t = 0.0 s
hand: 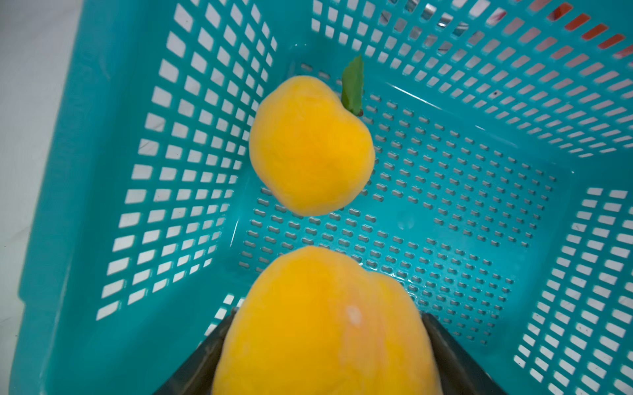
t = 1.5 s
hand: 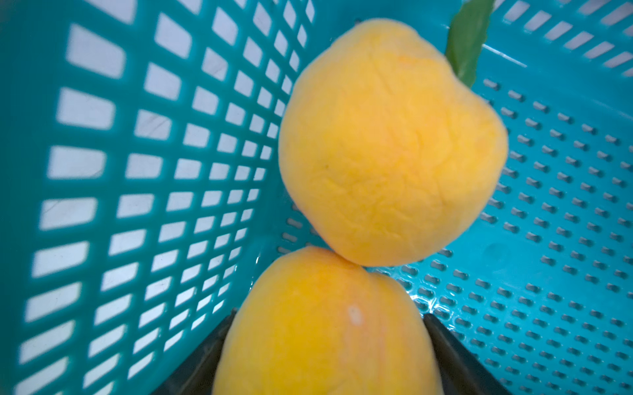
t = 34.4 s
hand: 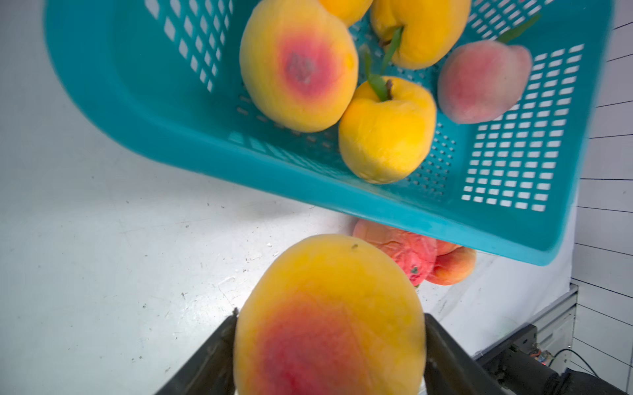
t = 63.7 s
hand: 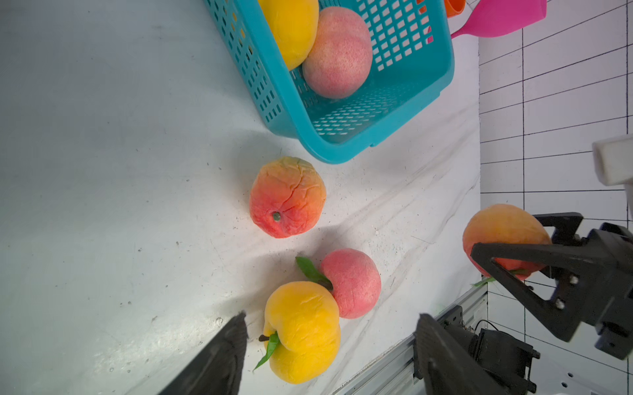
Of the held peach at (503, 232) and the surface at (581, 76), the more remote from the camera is the surface at (581, 76).
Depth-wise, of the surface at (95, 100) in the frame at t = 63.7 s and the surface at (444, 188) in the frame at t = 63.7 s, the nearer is the surface at (95, 100) in the frame at t = 63.7 s.
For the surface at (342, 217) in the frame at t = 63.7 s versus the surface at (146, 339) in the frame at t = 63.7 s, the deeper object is the surface at (342, 217) in the frame at t = 63.7 s.
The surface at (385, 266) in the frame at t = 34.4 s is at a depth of 8.1 cm.
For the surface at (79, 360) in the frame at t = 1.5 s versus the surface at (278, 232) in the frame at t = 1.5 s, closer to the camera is the surface at (79, 360) in the frame at t = 1.5 s.
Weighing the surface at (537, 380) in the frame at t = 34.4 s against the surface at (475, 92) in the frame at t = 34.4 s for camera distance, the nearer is the surface at (475, 92) in the frame at t = 34.4 s.
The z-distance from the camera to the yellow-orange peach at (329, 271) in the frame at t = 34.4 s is 7.4 cm.
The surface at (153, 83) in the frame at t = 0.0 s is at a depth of 8.7 cm.
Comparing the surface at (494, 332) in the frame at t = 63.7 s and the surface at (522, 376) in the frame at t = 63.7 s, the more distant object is the surface at (494, 332) in the frame at t = 63.7 s.
